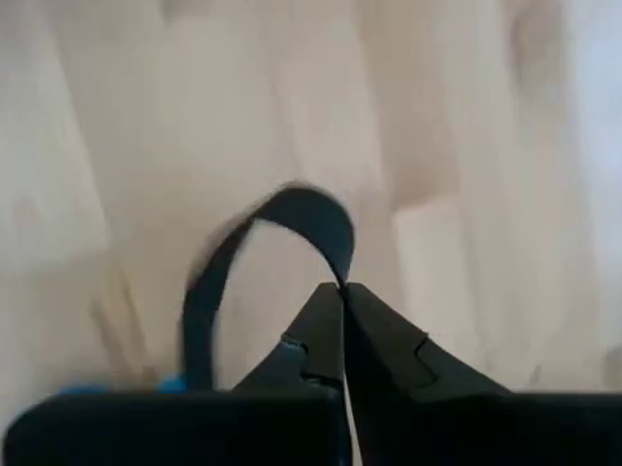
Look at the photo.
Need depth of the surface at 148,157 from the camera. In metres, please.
~0.193 m
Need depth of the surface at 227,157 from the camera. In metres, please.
~0.202 m
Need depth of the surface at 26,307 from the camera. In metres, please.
~0.185 m
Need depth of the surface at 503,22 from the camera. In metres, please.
~0.237 m
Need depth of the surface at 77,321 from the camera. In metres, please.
~0.192 m
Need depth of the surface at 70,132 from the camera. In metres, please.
~0.183 m
